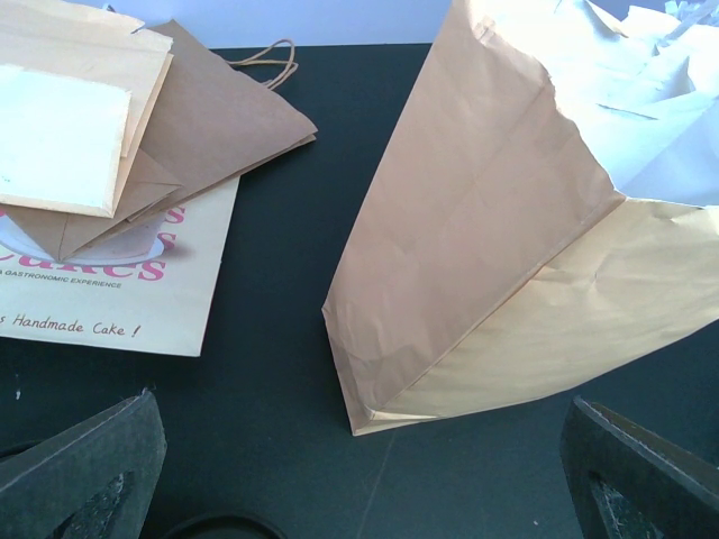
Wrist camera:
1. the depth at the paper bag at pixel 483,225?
6.8 inches or so.
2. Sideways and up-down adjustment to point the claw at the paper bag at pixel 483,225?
You'd go 1.8 inches right and 0.5 inches up.
